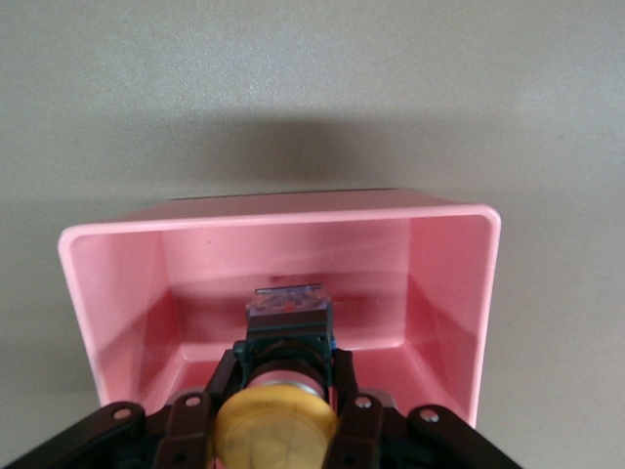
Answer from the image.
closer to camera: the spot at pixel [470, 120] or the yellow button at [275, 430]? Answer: Closer: the yellow button at [275, 430]
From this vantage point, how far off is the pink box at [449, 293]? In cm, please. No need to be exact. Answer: Somewhere near 17 cm.
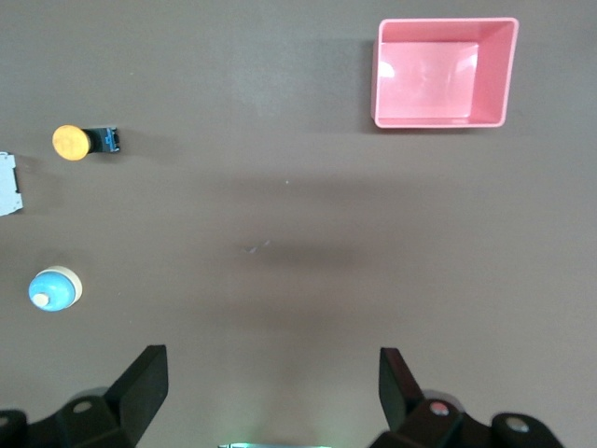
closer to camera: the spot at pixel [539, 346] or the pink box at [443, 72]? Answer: Closer: the pink box at [443, 72]
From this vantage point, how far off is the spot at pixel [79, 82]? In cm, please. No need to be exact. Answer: Somewhere near 45 cm.
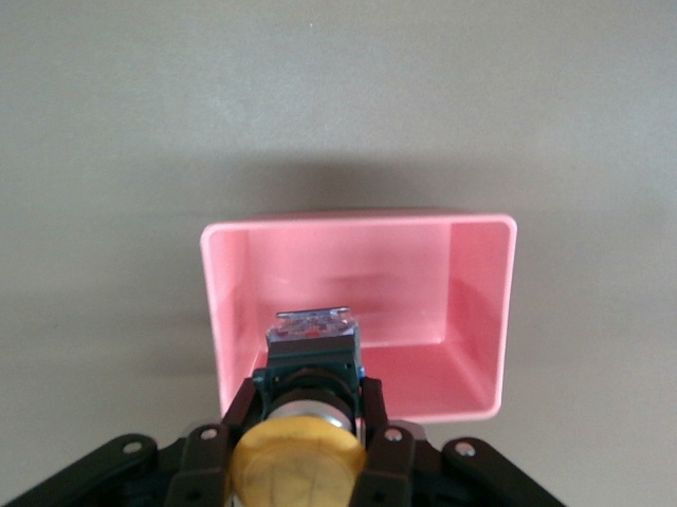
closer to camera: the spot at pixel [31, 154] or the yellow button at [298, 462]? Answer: Closer: the yellow button at [298, 462]
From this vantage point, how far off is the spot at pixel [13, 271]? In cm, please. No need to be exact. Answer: Somewhere near 25 cm.
